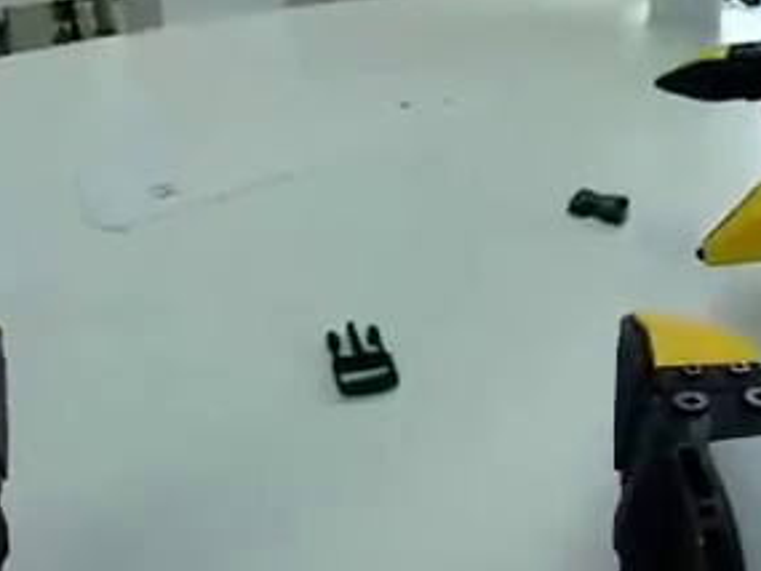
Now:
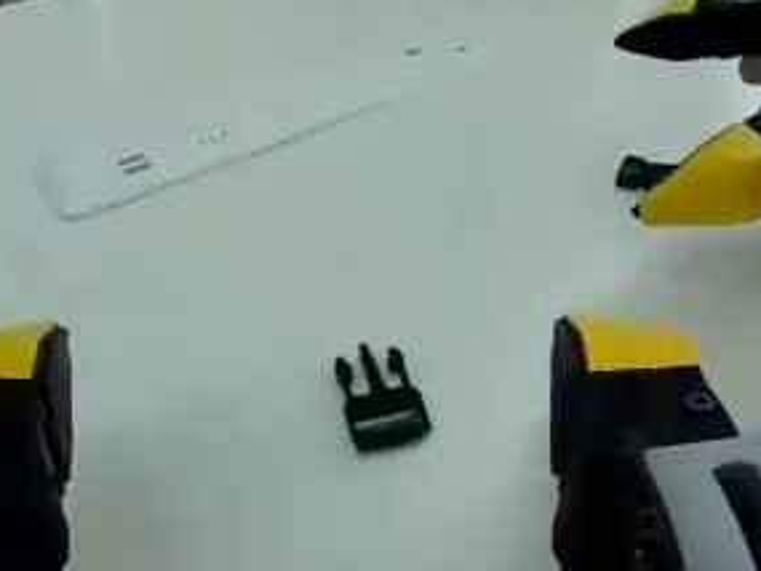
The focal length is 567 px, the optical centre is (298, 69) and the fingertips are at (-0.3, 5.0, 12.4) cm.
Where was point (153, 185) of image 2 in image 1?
[177, 204]
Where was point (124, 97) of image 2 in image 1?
[146, 134]
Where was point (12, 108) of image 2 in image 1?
[42, 139]
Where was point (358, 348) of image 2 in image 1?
[346, 324]
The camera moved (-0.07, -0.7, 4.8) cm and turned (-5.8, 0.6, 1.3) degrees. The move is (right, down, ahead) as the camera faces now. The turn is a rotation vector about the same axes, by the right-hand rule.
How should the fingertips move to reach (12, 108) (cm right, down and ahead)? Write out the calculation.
In image 1: (42, 139)
Lens distortion: too large to triangulate
Depth by eye ≈ 32.5 cm
Right of the camera ≈ -18.1 cm
Down from the camera ≈ 2.5 cm
Offset = (right, down, depth) - fingertips = (-18.1, 2.5, 32.5) - (-0.3, 5.0, 12.4) = (-17.8, -2.5, 20.1) cm
Between the fingers? no
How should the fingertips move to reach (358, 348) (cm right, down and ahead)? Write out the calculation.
In image 1: (346, 324)
Lens distortion: noticeable, but triangulation still works here
Corrected for the turn = (346, 324) rotated by (5.8, -0.6, -1.3) degrees = (343, 257)
Parallax in y = 257 - 348 = -91 px
Pixels from centre = 257 - 69 = 188 px
Depth = (focal length × move down - pixels from centre × move ahead) / parallax = (567 × (-0.7) - 188 × 4.8) / (-91) = (-396.9 - 902.4) / (-91) = -1299.3 / (-91) = 14.3 cm
Right of the camera ≈ 1.7 cm
Down from the camera ≈ 7.8 cm
Offset = (right, down, depth) - fingertips = (1.7, 7.8, 14.3) - (-0.3, 5.0, 12.4) = (2.0, 2.8, 1.9) cm
Between the fingers? no
